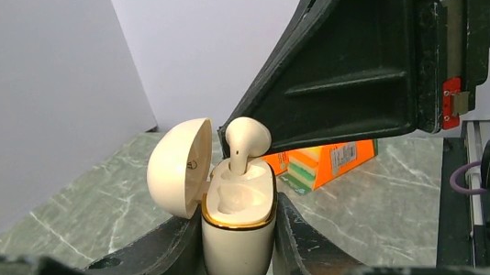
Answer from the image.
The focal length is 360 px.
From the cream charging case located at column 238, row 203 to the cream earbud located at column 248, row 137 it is 1.1 in.
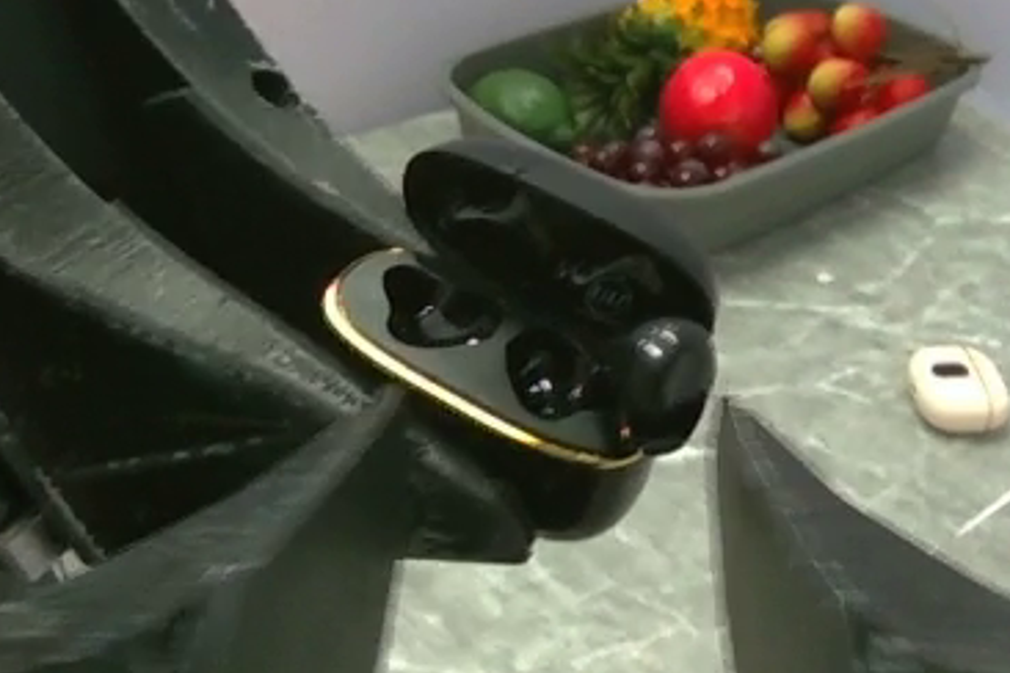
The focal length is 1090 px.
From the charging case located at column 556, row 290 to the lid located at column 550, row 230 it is 0.4 in.
